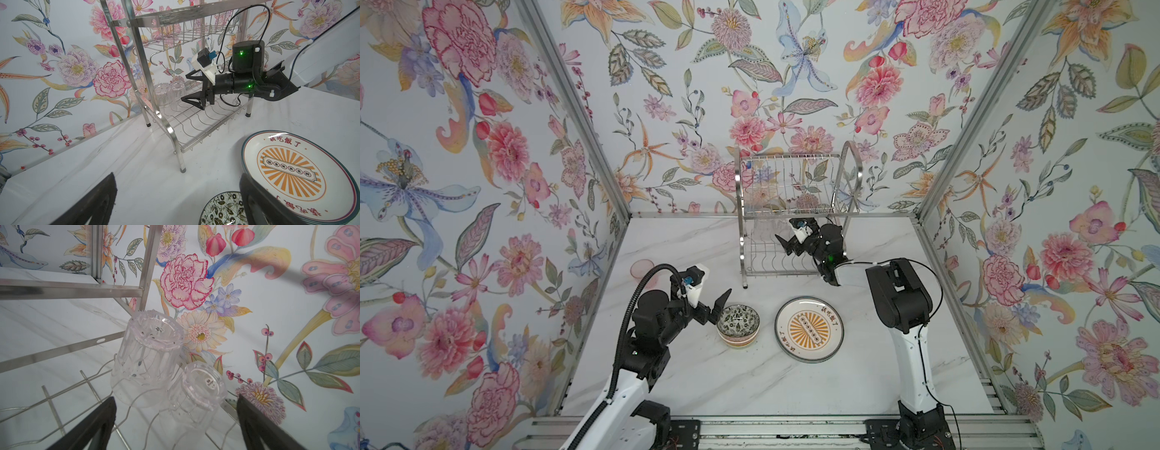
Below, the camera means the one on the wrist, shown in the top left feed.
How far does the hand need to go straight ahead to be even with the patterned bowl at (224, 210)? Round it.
approx. 0.06 meters

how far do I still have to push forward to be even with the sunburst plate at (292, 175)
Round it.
approx. 0.13 meters

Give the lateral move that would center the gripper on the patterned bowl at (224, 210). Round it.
right by 0.08 meters

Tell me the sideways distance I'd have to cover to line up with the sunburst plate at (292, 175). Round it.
right by 0.26 meters

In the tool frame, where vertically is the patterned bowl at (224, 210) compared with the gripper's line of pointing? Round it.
down by 0.16 meters

